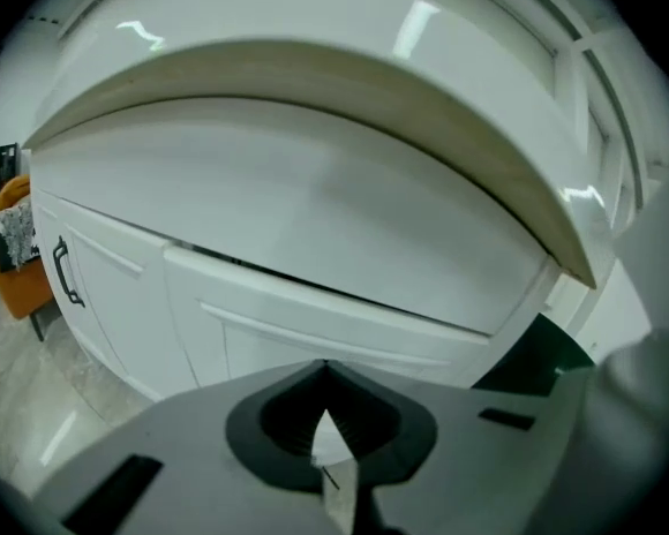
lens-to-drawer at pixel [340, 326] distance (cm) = 12
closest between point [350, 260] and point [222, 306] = point [350, 260]
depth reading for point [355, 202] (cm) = 9
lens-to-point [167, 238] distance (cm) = 9
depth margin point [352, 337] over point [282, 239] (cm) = 3
